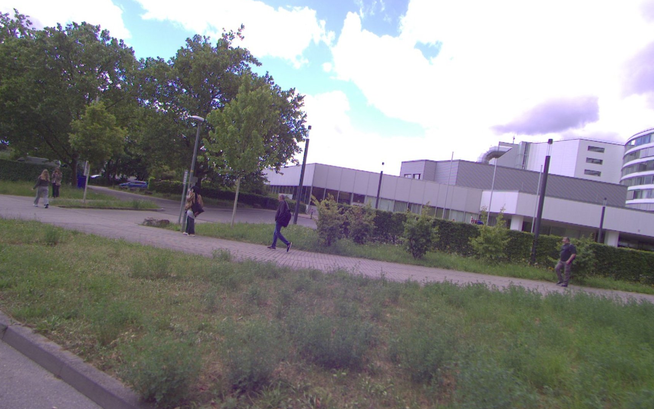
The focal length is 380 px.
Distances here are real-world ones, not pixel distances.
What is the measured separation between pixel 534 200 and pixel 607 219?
7.60 metres

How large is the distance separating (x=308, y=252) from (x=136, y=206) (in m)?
14.0

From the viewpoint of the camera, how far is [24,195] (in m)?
21.9

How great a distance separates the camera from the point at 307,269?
8.70 meters

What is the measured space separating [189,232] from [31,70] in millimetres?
23039

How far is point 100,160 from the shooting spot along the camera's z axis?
2068cm

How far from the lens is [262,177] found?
3934 cm

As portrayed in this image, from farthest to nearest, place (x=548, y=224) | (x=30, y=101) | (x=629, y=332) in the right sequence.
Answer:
(x=548, y=224)
(x=30, y=101)
(x=629, y=332)

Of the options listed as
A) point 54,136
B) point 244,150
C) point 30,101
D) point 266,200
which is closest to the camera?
point 244,150

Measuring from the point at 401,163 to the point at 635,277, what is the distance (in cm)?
4189

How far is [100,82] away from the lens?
30500 millimetres

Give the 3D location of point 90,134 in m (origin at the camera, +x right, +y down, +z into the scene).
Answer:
(-12.06, -3.41, 19.92)

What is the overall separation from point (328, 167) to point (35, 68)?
27513 mm

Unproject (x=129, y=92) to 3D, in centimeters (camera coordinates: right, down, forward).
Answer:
(-1579, -862, 3116)

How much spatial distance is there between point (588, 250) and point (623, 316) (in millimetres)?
8986

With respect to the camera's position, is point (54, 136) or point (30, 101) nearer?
point (30, 101)

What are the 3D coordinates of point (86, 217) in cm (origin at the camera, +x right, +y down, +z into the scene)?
(-980, 50, 1587)

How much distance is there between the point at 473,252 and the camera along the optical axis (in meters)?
17.4

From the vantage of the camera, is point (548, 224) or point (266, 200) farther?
point (548, 224)

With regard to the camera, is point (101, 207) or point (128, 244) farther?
point (101, 207)

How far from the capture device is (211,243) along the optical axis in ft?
38.3

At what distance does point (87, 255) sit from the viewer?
6925 millimetres

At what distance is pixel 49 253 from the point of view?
6.83 meters
